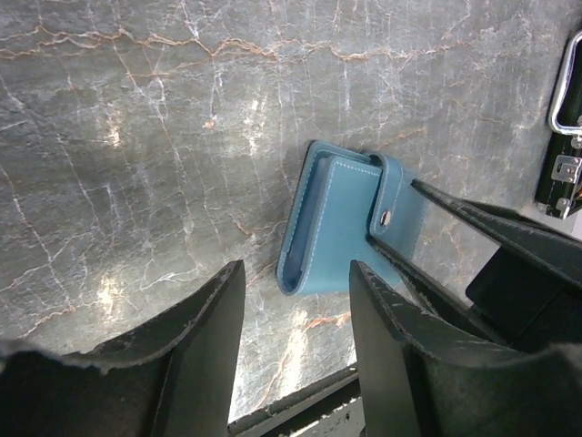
what depth is the spot at pixel <205, 348> at
I need it in cm. Leave out the unit.

8

Taking depth into account, what's the distance between the spot at pixel <395, 412> and the spot at pixel <185, 233>, in cm? Leave out the unit.

11

How distant is the spot at pixel <537, 305> from the spot at pixel <205, 348>, in cm? Leave out the unit.

19

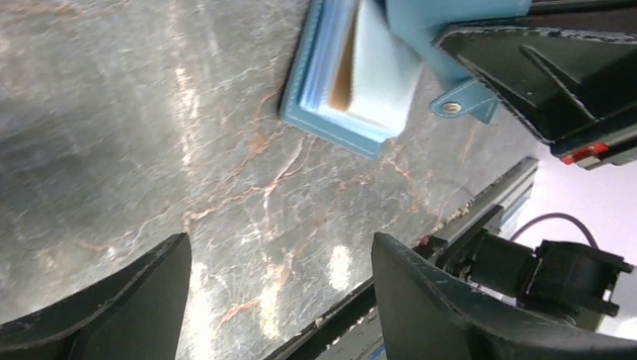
what depth is the spot at pixel <279, 95> at
I need it in cm. Leave out the unit.

20

Taking depth into account, what's the distance between the spot at pixel <323, 159> and the spot at pixel <352, 351>, in cm? Leave out the unit.

19

How distant is the spot at pixel <189, 71> from the spot at pixel <193, 189>, in cm? Leave out the unit.

5

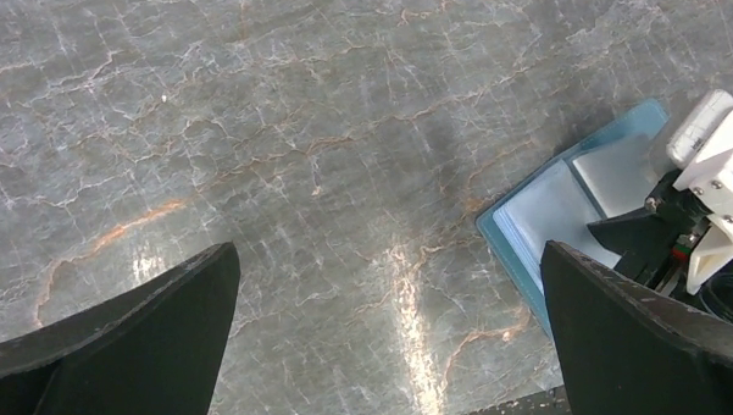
what depth is the spot at pixel <166, 1> at
I need it in cm. Leave out the unit.

33

Taking depth into account, what's the distance between the spot at pixel <687, 195> and the spot at pixel <149, 46>, in cm? Leave out the unit.

30

How distant is the spot at pixel <116, 393> from the spot at pixel <166, 1>, in cm? Leave out the unit.

30

